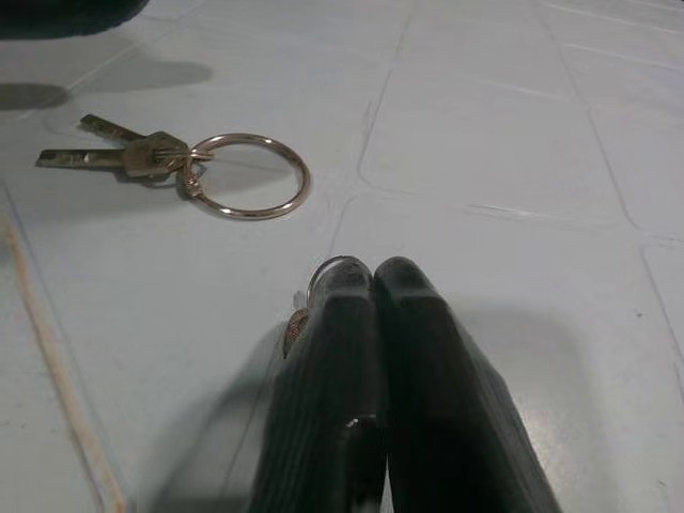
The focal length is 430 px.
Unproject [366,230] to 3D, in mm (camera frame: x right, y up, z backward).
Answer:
(8, 7, -136)

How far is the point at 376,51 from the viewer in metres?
0.23

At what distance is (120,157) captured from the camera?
138 millimetres

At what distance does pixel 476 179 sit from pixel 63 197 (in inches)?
5.59

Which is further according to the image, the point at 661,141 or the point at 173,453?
the point at 661,141

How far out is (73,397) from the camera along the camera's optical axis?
0.09 m

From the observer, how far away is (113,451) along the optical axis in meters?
0.09

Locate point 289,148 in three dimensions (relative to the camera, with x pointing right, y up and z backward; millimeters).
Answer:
(-19, 38, -159)

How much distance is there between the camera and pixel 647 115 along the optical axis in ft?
0.78

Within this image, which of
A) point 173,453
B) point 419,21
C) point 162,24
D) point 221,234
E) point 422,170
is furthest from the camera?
point 419,21

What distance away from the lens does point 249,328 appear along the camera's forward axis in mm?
107

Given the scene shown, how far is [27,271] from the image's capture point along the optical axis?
11.1 cm

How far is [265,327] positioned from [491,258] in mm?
75

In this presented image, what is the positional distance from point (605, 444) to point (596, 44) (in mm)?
313

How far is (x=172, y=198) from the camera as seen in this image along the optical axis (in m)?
0.14

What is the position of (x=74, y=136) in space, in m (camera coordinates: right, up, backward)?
(-0.091, 0.040, -0.146)

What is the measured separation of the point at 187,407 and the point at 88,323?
3.2 cm

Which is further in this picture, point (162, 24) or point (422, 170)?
point (162, 24)

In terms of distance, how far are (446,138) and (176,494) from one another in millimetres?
157

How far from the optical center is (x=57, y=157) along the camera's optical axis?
13.6 cm

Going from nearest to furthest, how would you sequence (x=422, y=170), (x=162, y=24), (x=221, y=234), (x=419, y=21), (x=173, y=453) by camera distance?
1. (x=173, y=453)
2. (x=221, y=234)
3. (x=422, y=170)
4. (x=162, y=24)
5. (x=419, y=21)

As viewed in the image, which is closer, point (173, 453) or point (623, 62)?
point (173, 453)

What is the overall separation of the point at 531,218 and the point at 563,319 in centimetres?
4.3
